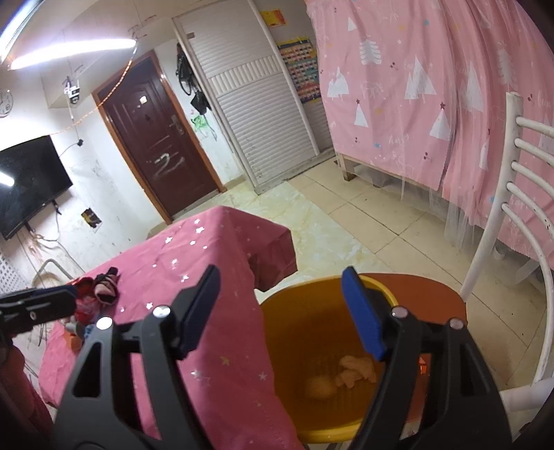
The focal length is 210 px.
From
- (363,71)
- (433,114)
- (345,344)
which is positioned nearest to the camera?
(345,344)

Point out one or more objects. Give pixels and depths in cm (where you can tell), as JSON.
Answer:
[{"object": "yellow bin", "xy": [332, 434]}, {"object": "crumpled tissue", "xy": [357, 372], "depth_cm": 30.4}, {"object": "roundish paper ball", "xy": [320, 388], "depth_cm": 31.2}]

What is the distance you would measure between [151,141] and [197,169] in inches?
27.12

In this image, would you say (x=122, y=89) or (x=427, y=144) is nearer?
(x=427, y=144)

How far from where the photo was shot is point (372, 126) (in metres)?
1.097

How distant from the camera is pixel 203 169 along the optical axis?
242.3 centimetres

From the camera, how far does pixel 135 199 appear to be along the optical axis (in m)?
2.221

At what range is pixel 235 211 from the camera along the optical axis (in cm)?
37.5

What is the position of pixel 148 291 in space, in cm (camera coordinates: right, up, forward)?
(-18.2, -10.1, 23.9)

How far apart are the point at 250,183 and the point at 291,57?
134.6 cm

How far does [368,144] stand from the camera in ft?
3.914

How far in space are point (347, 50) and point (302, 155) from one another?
1225 mm

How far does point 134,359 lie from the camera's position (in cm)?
14.9

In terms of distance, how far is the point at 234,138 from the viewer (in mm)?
1792

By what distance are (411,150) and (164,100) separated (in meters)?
2.456

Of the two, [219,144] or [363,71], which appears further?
[219,144]

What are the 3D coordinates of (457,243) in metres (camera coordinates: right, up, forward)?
(0.870, -0.126, 0.778)

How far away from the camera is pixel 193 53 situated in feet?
4.299
